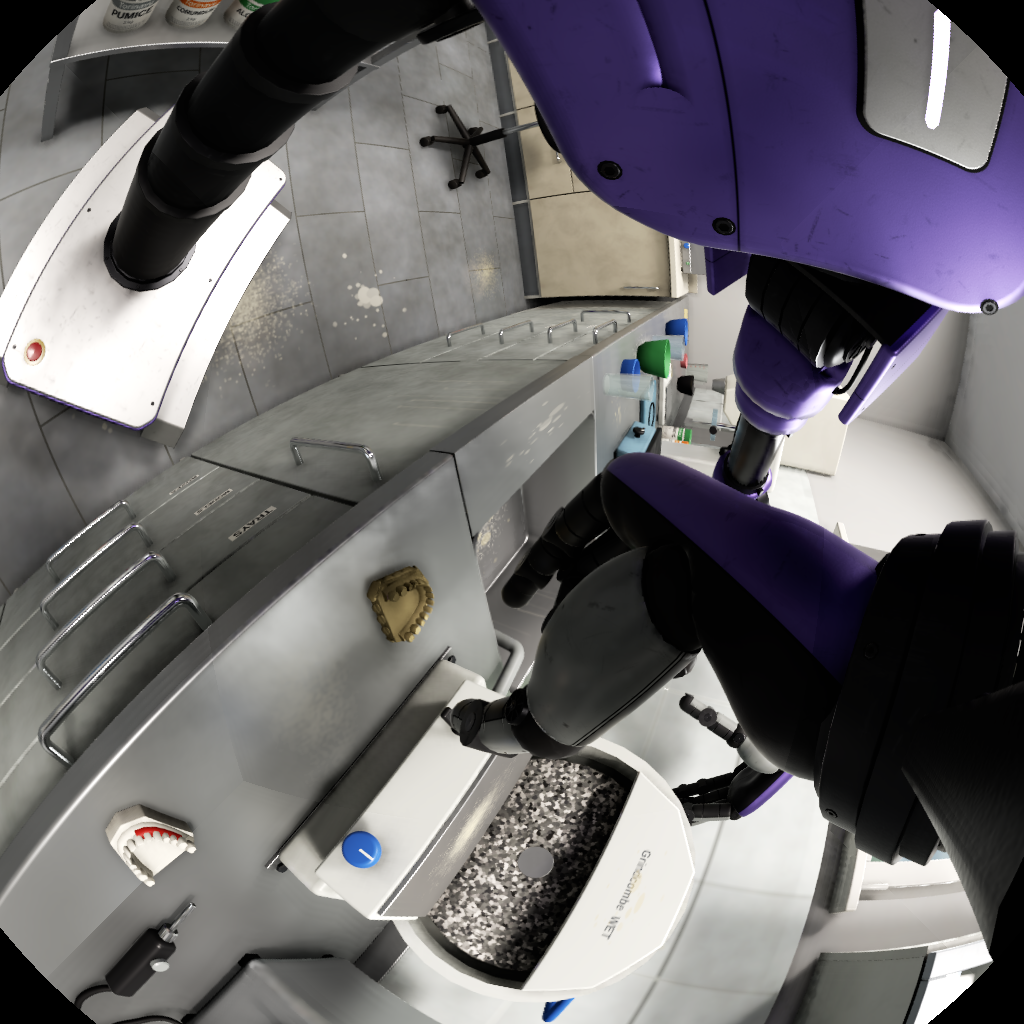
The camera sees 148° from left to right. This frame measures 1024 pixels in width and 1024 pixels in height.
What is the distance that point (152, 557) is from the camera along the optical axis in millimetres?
296

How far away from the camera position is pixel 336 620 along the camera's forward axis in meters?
0.299

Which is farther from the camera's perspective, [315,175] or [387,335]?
[387,335]

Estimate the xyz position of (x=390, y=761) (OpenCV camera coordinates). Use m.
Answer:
(-0.119, 0.244, 0.323)

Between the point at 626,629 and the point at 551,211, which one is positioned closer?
the point at 626,629

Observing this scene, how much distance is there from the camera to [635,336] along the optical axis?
3.232 ft

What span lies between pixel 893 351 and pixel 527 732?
32.8 cm

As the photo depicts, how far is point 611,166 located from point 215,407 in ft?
3.639

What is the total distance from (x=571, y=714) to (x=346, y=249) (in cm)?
147.0

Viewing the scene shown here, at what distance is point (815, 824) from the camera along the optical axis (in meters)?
0.434

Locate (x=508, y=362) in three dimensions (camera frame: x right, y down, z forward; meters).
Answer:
(-0.008, -0.340, 0.861)

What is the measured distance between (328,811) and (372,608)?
0.213 meters

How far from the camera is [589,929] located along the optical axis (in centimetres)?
20.2

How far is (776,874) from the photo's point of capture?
38.4 cm

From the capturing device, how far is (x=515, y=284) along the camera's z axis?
2.011 metres

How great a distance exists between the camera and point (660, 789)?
1.037ft

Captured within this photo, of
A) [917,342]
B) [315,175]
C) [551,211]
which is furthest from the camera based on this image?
[551,211]

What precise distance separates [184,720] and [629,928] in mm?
391

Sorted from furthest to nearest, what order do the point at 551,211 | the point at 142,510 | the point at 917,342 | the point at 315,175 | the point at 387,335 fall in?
the point at 551,211 > the point at 387,335 > the point at 315,175 > the point at 142,510 > the point at 917,342

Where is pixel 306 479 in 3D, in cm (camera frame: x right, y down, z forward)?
(-27.1, -4.3, 47.6)

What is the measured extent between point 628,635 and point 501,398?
0.564 metres

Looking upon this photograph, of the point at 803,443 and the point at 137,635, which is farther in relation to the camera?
the point at 803,443

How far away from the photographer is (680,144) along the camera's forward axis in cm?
13.1
